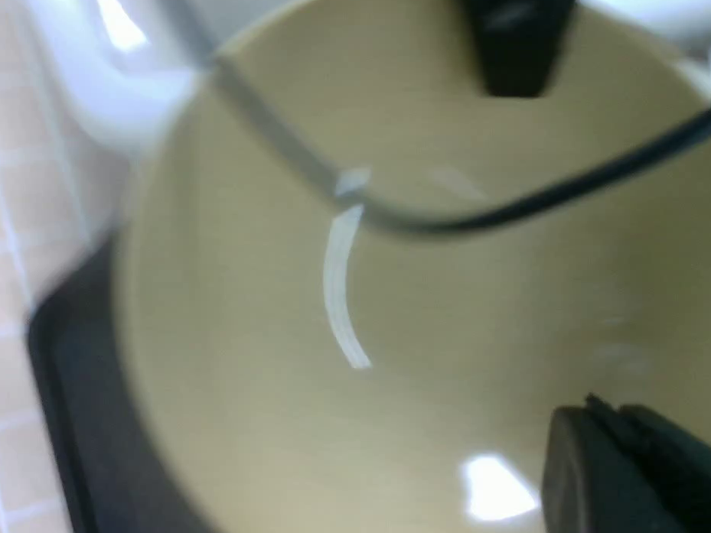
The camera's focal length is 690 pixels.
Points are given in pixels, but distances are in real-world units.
<question>Could you work out the distance between the spot at pixel (44, 379) and the spot at pixel (69, 498)?</question>
<answer>about 2.6 inches</answer>
<question>How far apart are the spot at pixel (699, 452) and the spot at pixel (77, 151) in real space, point to point?</question>
<answer>about 15.9 inches</answer>
<question>Please tell me the depth of the spot at pixel (22, 452) as seen from the camera.</question>
<answer>about 14.9 inches</answer>
